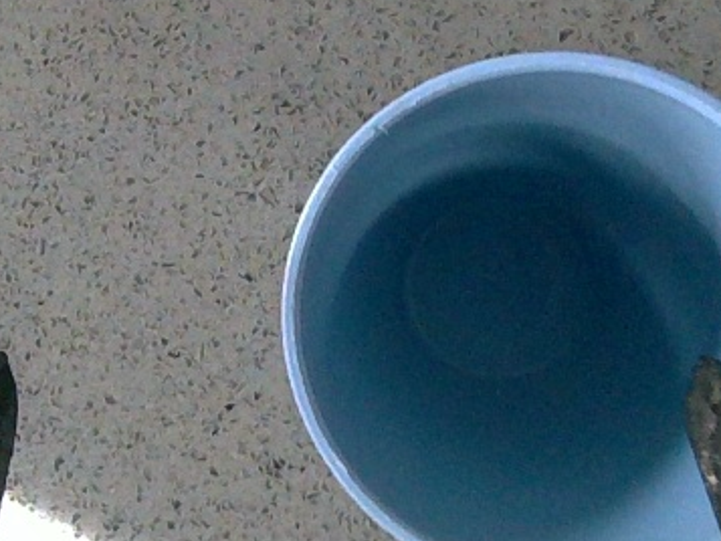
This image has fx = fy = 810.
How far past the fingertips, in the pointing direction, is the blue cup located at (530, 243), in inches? I'd say 4.0 in.
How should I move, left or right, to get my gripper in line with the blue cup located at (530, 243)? Should be right.
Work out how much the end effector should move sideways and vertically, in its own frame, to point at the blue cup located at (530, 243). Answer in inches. Move the gripper 2.4 in to the right and 1.7 in down.
